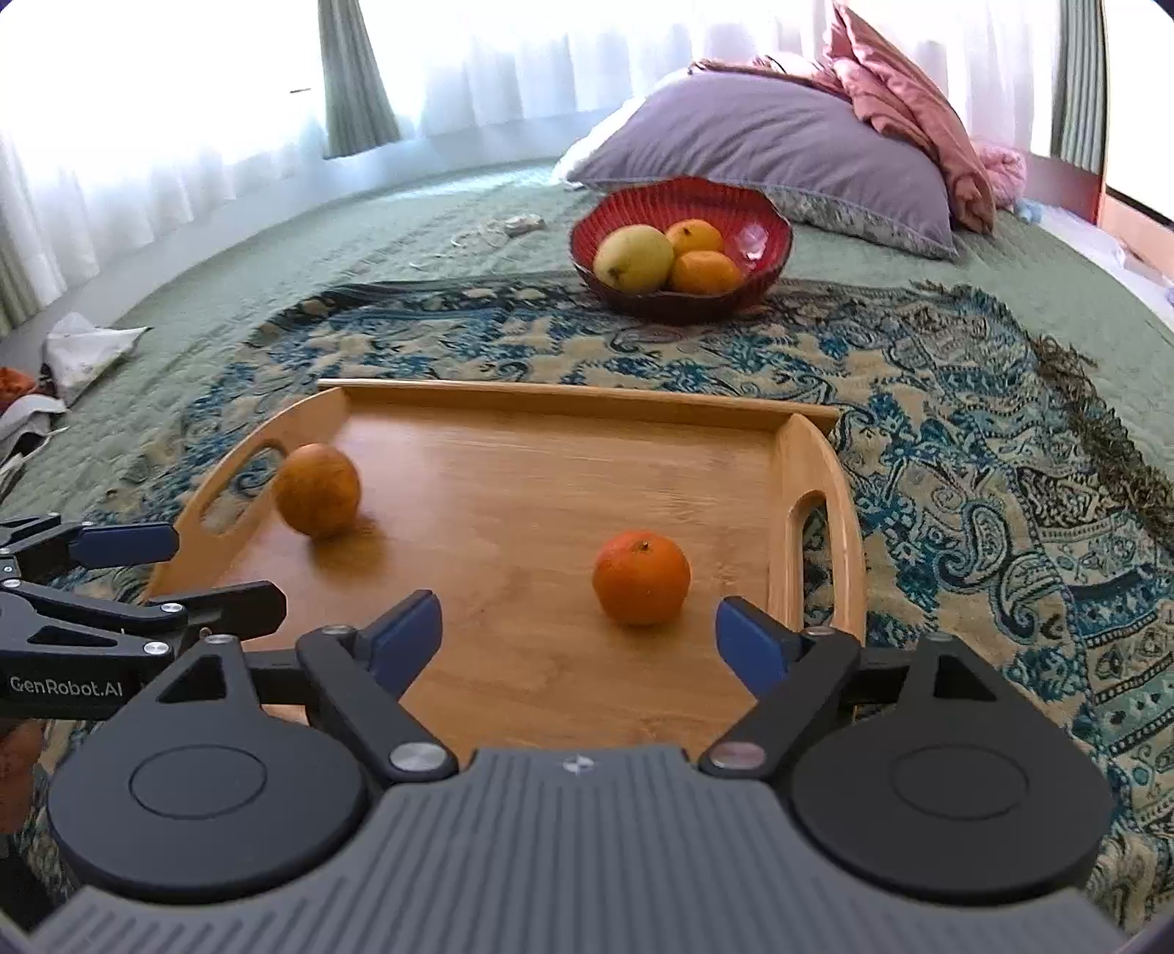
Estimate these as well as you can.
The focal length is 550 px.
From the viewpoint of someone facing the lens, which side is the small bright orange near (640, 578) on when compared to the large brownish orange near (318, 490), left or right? Left
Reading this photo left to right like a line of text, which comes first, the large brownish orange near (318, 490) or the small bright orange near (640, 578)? The large brownish orange
